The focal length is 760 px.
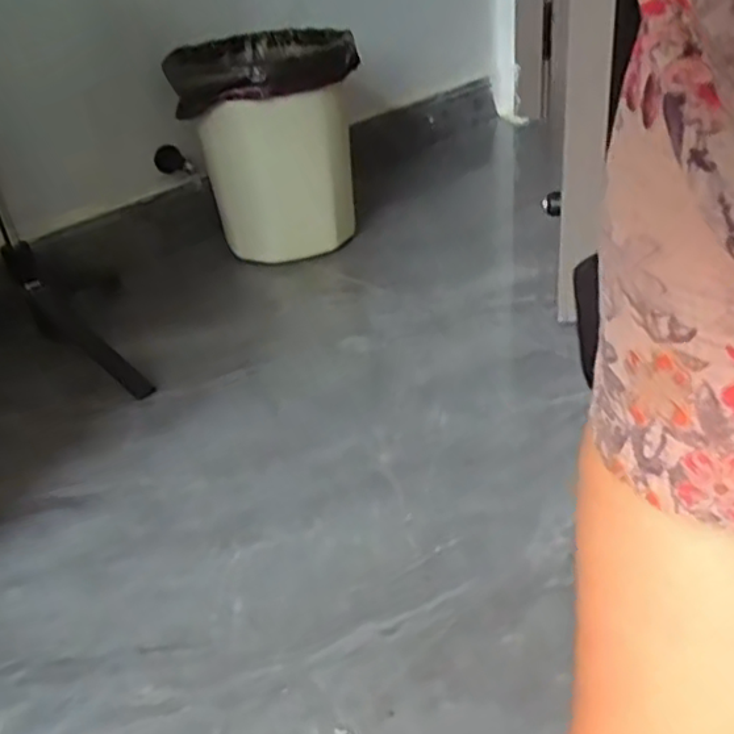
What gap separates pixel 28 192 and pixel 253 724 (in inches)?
30.23

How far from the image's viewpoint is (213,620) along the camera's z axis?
60.8 centimetres

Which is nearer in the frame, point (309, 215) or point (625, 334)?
point (625, 334)

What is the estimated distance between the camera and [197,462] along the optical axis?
0.782 metres

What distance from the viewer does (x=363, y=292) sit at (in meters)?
1.078

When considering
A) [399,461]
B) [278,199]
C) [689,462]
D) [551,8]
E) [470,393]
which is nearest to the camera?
[689,462]

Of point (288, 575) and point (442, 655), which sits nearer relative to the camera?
point (442, 655)

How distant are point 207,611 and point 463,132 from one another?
1297 mm

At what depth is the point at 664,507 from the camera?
8.23 inches

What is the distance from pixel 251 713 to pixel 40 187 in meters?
0.765

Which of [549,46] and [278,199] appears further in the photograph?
[549,46]

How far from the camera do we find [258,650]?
58.0cm

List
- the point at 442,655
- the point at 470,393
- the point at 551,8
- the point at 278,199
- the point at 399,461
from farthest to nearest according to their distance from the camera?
the point at 551,8, the point at 278,199, the point at 470,393, the point at 399,461, the point at 442,655

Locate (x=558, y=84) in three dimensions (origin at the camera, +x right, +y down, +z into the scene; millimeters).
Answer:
(391, -577, 1558)

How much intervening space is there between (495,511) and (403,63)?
1.024 meters

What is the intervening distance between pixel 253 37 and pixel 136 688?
0.952 metres

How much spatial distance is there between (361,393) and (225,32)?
2.136 ft

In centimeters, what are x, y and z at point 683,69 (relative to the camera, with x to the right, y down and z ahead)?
(7.2, -6.8, 17.5)

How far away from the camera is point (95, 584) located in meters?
0.654

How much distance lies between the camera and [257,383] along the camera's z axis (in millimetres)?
908

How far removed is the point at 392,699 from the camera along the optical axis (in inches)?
21.00

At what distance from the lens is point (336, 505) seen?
2.371 ft

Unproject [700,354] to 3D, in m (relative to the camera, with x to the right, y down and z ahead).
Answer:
(0.086, -0.003, 0.197)
